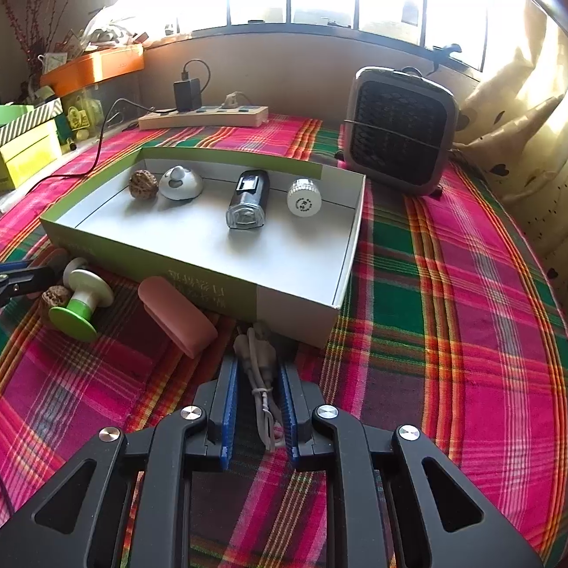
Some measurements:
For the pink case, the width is 0.019 m.
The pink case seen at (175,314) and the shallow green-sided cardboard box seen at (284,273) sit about 0.076 m from each other.
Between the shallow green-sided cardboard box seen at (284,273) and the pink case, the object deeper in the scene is the shallow green-sided cardboard box.
